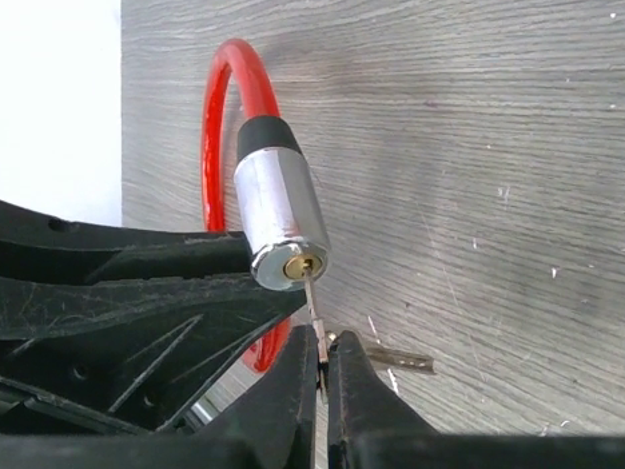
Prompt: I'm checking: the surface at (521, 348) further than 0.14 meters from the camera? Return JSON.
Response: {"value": true}

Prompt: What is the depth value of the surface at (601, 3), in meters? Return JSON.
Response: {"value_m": 0.17}

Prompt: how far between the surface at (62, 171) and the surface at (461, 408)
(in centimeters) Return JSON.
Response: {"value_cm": 55}

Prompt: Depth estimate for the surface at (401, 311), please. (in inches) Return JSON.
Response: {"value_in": 10}

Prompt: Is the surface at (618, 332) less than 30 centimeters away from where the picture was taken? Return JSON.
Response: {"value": true}

